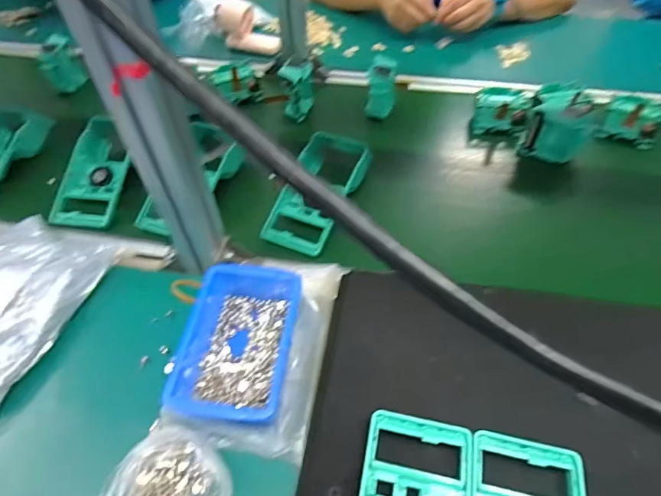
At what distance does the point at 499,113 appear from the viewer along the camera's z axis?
645 millimetres

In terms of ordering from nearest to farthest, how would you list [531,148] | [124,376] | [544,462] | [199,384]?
[544,462], [199,384], [124,376], [531,148]

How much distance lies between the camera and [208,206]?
17.19 inches

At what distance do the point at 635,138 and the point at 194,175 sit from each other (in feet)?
2.07

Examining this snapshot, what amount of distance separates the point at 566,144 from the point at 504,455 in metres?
0.47

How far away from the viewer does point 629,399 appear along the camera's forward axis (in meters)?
0.08

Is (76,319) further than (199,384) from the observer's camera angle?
Yes

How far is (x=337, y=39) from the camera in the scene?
86.2 cm

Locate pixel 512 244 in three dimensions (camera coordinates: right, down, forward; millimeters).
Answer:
(280, -5, 658)

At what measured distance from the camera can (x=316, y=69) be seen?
0.78 metres

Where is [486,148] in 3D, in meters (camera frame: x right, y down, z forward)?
(0.247, -0.158, 0.674)

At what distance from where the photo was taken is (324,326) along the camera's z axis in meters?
0.45

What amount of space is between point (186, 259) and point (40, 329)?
0.16 meters

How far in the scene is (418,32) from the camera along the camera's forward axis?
84.9cm

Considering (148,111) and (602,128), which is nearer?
(148,111)

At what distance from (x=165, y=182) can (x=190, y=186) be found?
0.072 ft

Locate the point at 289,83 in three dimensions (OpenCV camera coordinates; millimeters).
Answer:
(-62, -251, 649)

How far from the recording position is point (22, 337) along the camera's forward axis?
427 mm

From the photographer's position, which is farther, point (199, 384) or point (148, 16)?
point (199, 384)

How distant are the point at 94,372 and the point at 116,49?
1.208 ft

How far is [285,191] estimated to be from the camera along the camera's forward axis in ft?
1.83

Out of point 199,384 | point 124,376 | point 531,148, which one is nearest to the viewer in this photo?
point 199,384

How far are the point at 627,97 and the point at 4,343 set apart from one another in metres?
0.88
